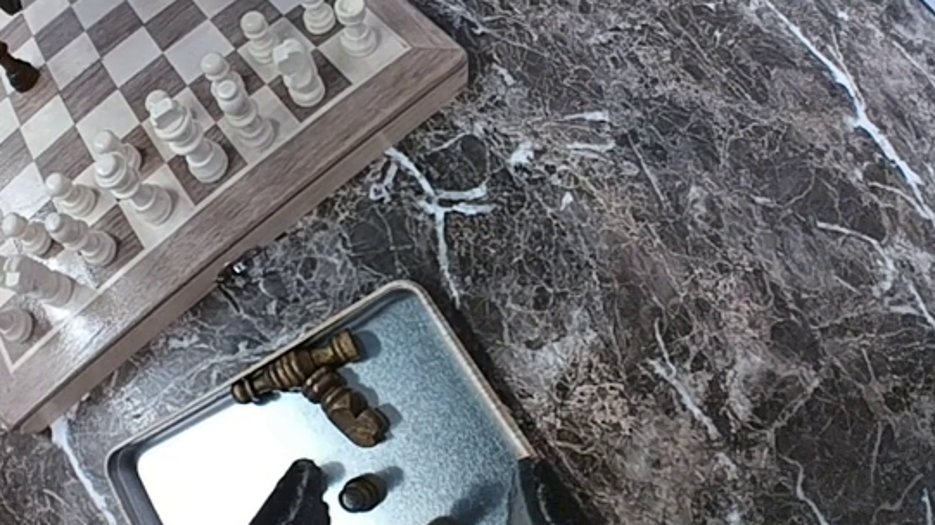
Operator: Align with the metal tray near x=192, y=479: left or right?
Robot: Left.
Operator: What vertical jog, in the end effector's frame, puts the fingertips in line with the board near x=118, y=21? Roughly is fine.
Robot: Up 4 cm.
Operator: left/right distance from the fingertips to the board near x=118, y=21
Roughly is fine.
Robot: Left 17 cm.
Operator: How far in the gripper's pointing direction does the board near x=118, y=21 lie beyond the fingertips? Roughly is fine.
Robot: 25 cm.
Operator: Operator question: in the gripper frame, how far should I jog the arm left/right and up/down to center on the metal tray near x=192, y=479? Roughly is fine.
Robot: Left 10 cm; down 13 cm.
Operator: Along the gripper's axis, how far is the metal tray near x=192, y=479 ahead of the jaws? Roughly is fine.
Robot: 9 cm.
